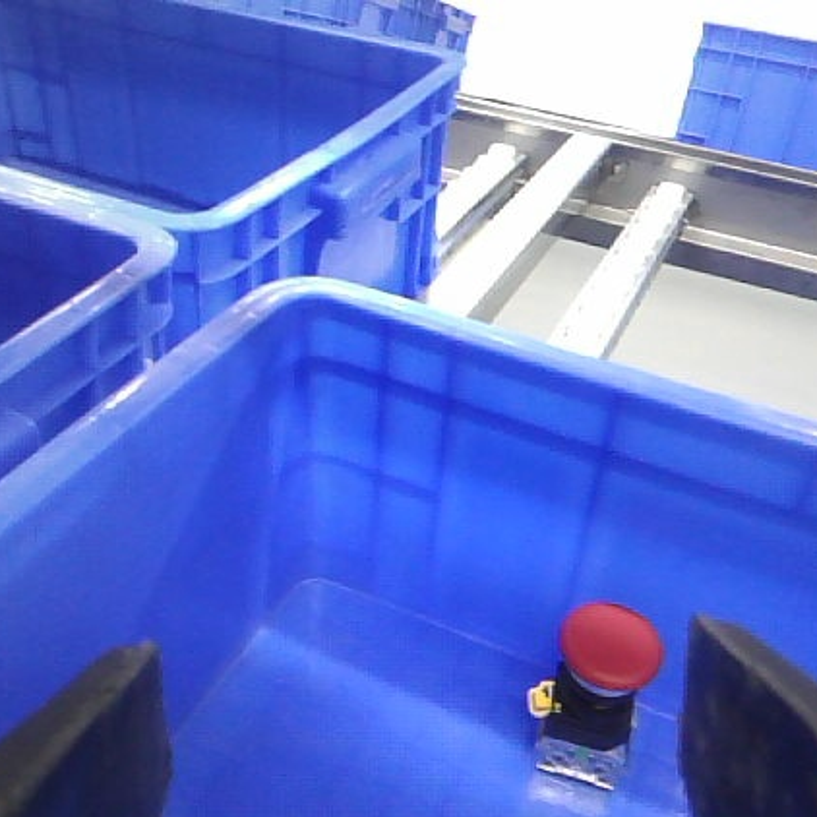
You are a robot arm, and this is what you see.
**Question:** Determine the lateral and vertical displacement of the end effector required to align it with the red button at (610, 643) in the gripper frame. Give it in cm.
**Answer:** Go 7.2 centimeters to the right and 11.8 centimeters down.

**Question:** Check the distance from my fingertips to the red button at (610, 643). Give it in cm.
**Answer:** It measures 24.2 centimeters.

